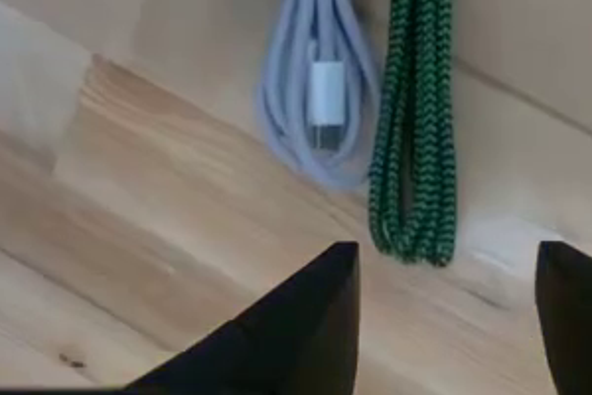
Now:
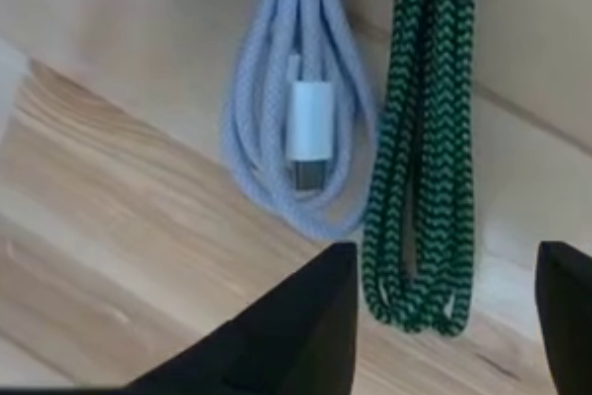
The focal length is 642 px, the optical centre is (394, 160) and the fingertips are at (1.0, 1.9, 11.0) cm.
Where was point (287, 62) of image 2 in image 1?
[306, 46]
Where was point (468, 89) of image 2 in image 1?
[448, 63]
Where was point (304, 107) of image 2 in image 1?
[321, 82]
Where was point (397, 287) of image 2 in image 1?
[397, 226]
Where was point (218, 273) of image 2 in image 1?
[251, 229]
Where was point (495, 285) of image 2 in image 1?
[474, 218]
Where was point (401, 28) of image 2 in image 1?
[396, 16]
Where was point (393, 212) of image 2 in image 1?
[393, 165]
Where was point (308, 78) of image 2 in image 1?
[324, 58]
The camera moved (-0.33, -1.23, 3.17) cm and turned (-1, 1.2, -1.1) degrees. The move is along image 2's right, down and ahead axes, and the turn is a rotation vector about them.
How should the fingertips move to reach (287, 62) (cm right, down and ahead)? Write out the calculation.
Same point in image 1: (306, 46)
Lens distortion: small
Without the rotation = (306, 46) rotated by (1, -1.2, 1.1) degrees = (294, 32)
Disparity in y = 32 - 62 = -30 px
Pixels from centre = 32 - 160 = -128 px
Depth = (focal length * move down - pixels from centre * move ahead) / disparity = (642 * (-1.23) - (-128) * 3.17) / (-30) = (-789.66 - (-405.76)) / (-30) = -383.9 / (-30) = 12.8 cm
Right of the camera = (x - centre x) * depth / focal length = (287 - 394) * 12.8 / 642 = -2.1 cm
Down from the camera = (y - centre y) * depth / focal length = (62 - 160) * 12.8 / 642 = -2.0 cm
Offset = (right, down, depth) - fingertips = (-2.1, -2.0, 12.8) - (1.0, 1.9, 11.0) = (-3.1, -3.9, 1.8) cm
Between the fingers? no
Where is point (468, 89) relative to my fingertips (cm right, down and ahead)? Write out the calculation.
Same point in image 1: (448, 63)
Lens distortion: small
Without the rotation = (448, 63) rotated by (1, -1.2, 1.1) degrees = (437, 53)
Disparity in y = 53 - 89 = -36 px
Pixels from centre = 53 - 160 = -107 px
Depth = (focal length * move down - pixels from centre * move ahead) / disparity = (642 * (-1.23) - (-107) * 3.17) / (-36) = (-789.66 - (-339.19)) / (-36) = -450.47 / (-36) = 12.5 cm
Right of the camera = (x - centre x) * depth / focal length = (468 - 394) * 12.5 / 642 = 1.4 cm
Down from the camera = (y - centre y) * depth / focal length = (89 - 160) * 12.5 / 642 = -1.4 cm
Offset = (right, down, depth) - fingertips = (1.4, -1.4, 12.5) - (1.0, 1.9, 11.0) = (0.4, -3.3, 1.5) cm
Between the fingers? no
